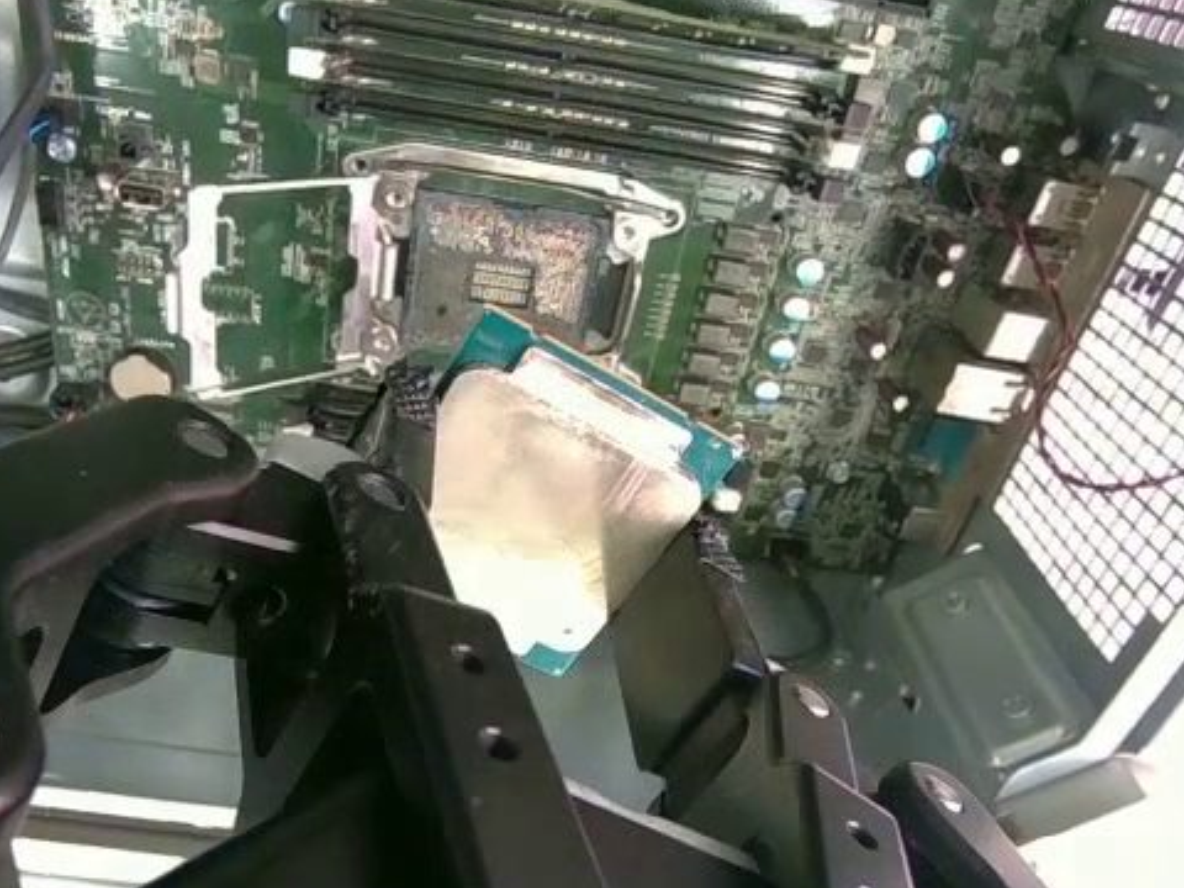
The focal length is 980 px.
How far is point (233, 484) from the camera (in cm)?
10.0
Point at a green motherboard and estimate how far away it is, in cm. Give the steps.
Position in the image: (711, 176)
Endpoints: (50, 268), (1012, 268)
Size in the image = 1012 − 50 = 962 px
Real size ≈ 29.4 cm
Depth = focal length × real size ÷ size in the image = 980 × 29.4 ÷ 962 = 30.0 cm
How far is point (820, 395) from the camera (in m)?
0.328
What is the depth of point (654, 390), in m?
0.327
